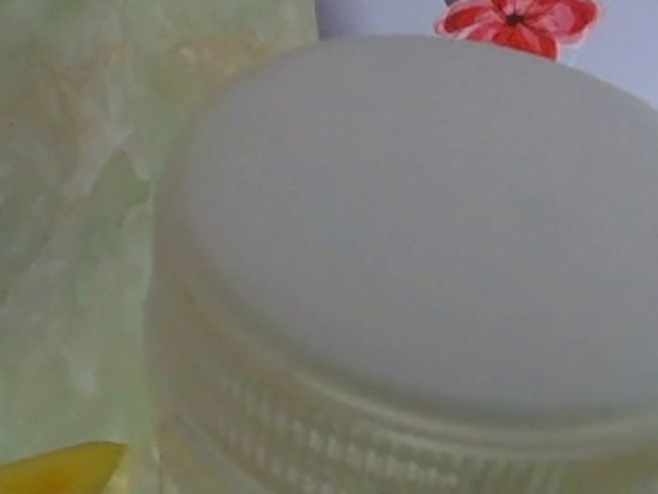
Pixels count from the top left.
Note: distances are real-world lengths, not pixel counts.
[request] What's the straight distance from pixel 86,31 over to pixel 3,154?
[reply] about 7.3 cm
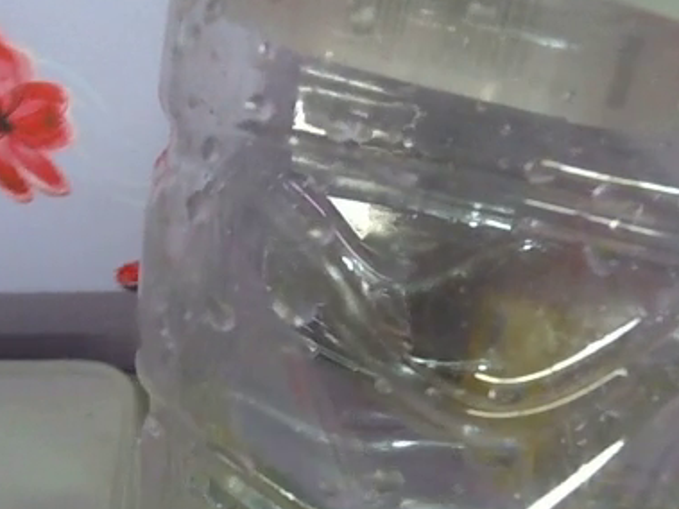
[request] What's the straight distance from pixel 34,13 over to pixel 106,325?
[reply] about 25.5 cm
